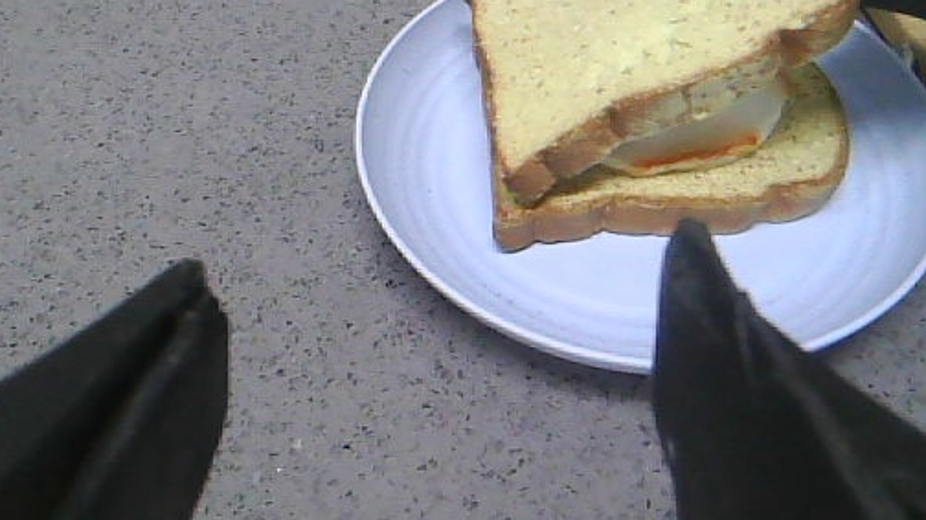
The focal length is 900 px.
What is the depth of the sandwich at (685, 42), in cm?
31.7
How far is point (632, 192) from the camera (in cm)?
33.4
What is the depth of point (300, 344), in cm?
32.2
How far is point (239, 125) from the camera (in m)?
0.404
